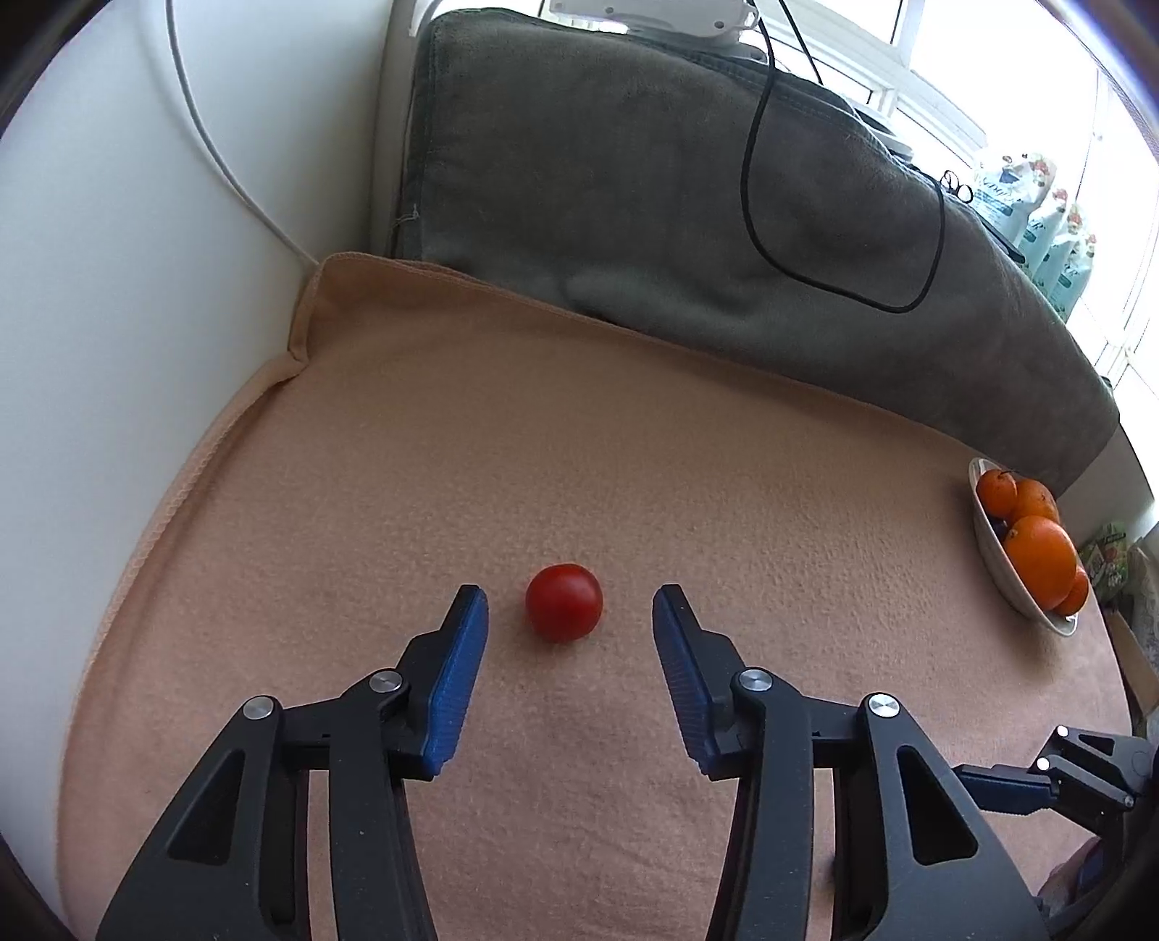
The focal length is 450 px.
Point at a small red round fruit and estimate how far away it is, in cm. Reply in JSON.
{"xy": [563, 604], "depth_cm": 13.2}
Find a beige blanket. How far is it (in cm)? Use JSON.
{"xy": [507, 450], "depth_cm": 19.1}
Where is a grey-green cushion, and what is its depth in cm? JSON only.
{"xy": [651, 202], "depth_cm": 21.4}
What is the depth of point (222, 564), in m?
0.12
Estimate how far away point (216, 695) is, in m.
0.09
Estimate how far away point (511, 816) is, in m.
0.10
